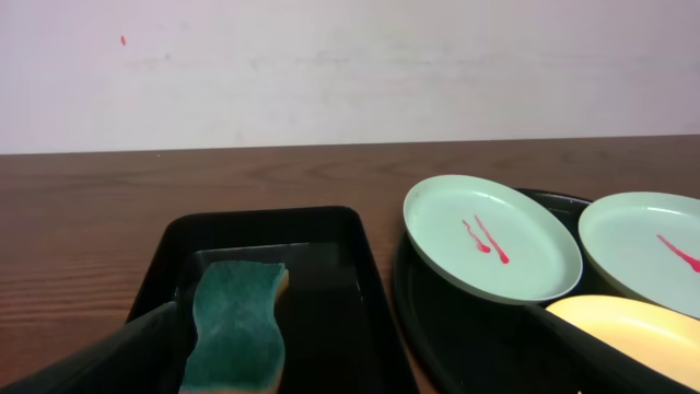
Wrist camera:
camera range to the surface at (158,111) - 0.549m
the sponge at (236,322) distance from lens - 0.260m
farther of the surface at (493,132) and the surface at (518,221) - The surface at (493,132)
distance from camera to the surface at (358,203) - 0.465m
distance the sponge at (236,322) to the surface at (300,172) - 0.299m
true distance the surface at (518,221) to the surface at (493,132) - 0.311m
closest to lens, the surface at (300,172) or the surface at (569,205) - The surface at (569,205)
